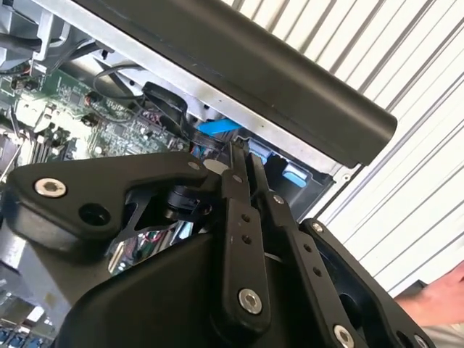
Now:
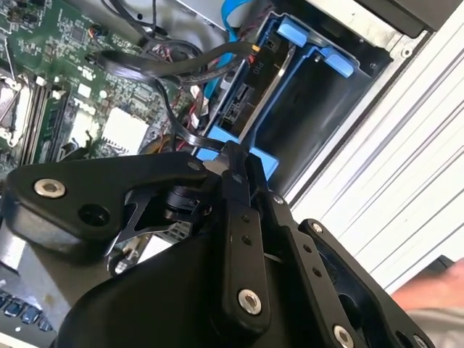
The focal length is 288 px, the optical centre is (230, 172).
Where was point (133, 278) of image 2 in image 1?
on the gripper
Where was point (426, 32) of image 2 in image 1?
[360, 165]
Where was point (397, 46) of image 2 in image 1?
[338, 172]
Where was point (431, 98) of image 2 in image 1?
[395, 157]
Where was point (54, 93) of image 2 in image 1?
[53, 149]
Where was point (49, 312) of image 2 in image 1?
on the gripper
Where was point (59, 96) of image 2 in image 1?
[57, 152]
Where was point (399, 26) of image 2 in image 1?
[338, 159]
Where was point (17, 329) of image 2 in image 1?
out of view
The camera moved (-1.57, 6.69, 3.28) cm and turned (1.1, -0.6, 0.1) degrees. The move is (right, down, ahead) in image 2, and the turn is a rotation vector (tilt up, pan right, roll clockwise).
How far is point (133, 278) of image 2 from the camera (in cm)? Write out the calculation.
Same point in image 1: it moves with the camera, so can't triangulate
Estimated depth ≈ 6.6 cm
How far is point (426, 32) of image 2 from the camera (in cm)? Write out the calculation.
Same point in image 1: (360, 165)
Lens distortion: small
Corrected for the turn = (360, 165) rotated by (-1.1, 0.6, -0.1) degrees = (364, 170)
Shift in y = 170 − 32 = 138 px
Pixels from centre = 170 − 172 = -2 px
Depth = (focal length × move down − pixels from centre × move ahead) ÷ shift = (288 × 6.69 − (-2) × 3.28) ÷ 138 = (1926.72 − (-6.56)) ÷ 138 = 1933.28 ÷ 138 = 14.0 cm
